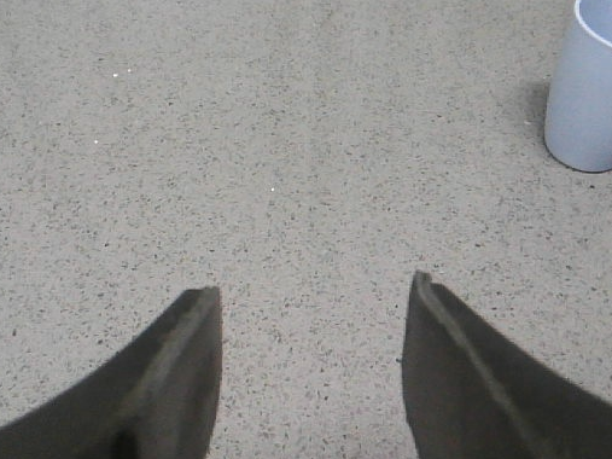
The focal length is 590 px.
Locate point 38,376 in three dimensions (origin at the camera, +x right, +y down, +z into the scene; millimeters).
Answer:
(-140, 76, 320)

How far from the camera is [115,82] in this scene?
0.462 meters

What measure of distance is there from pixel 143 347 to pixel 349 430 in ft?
0.749

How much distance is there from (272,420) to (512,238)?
182 mm

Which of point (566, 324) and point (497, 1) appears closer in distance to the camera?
point (566, 324)

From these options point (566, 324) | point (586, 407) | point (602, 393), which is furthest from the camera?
point (566, 324)

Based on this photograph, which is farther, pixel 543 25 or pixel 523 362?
pixel 543 25

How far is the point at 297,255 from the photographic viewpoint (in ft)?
1.192

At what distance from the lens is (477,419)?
85mm

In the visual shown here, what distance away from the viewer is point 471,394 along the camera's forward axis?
0.287 feet

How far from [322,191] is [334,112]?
0.258ft

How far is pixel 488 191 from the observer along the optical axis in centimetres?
39.2

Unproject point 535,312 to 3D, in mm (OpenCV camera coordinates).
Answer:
(130, 46, 339)

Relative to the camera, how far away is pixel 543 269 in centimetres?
35.5

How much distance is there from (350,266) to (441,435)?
0.259 metres

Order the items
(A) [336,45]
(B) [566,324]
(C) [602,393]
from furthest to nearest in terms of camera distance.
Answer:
(A) [336,45], (B) [566,324], (C) [602,393]

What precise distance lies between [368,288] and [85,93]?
271 mm

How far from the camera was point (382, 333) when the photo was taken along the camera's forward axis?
331mm

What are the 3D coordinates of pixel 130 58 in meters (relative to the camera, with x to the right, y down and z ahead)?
(-0.144, -0.140, 0.481)

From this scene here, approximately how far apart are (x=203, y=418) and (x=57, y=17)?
0.506m

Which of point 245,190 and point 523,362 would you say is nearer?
point 523,362

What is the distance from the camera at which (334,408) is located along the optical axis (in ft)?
1.009

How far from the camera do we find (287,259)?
1.187 ft
